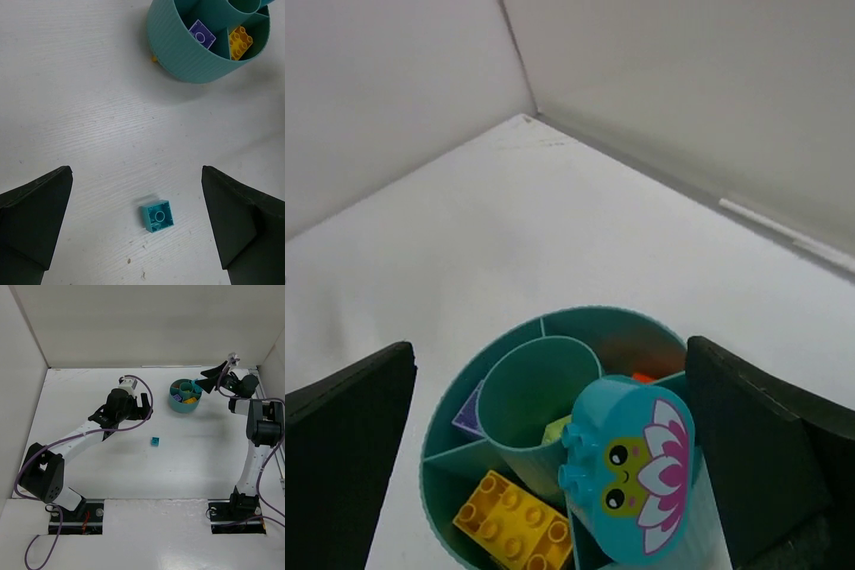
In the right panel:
Looking at this photo, what's the depth of the yellow brick at pixel <513, 519>? Reply in plain English. The camera is 22.2 cm from the yellow brick at pixel <513, 519>.
Which side of the fingers is the yellow brick at pixel <513, 519> on, and how far over? Reply in plain English. I'd say 2.0 cm left.
